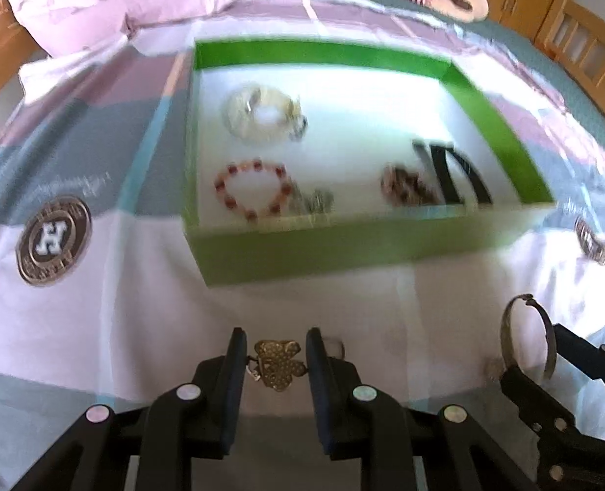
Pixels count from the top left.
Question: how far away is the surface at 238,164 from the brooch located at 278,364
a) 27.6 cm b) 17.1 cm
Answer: b)

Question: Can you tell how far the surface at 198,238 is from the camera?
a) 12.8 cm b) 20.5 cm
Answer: a)

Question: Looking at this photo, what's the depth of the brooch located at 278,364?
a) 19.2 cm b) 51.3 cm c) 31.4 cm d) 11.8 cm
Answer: d)

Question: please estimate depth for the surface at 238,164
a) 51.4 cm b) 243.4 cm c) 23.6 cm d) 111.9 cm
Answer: c)

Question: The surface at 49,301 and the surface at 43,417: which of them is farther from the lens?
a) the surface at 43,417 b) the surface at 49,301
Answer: b)

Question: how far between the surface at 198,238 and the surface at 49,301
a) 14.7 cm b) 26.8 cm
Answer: a)

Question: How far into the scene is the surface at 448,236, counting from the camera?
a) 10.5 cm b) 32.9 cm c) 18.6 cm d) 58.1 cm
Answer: c)

